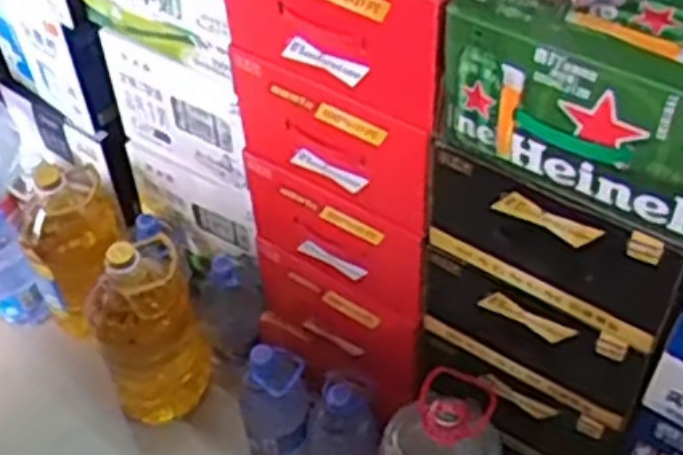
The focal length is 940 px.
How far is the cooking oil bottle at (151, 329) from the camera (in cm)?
145.4
